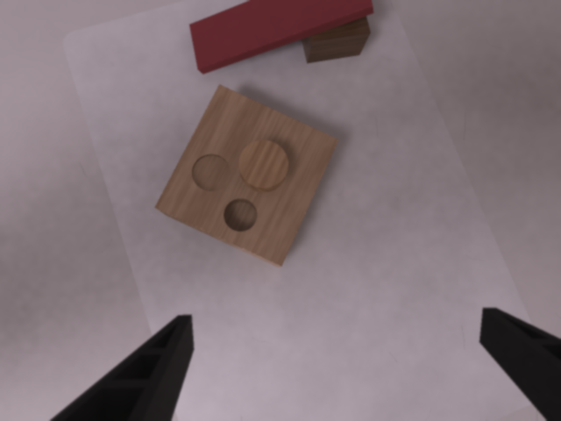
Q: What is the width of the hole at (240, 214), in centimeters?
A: 3.2
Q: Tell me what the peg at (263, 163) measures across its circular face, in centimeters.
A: 4.6
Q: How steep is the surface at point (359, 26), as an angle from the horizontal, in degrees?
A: 0
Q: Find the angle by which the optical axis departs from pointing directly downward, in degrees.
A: 10
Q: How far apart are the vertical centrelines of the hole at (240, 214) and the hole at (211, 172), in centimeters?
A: 5.1
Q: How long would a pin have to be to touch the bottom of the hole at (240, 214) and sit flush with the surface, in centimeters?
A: 2.0
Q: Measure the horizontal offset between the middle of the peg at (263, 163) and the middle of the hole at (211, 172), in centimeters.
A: 5.1
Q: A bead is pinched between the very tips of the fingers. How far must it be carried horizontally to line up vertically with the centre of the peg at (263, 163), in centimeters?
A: 12.4
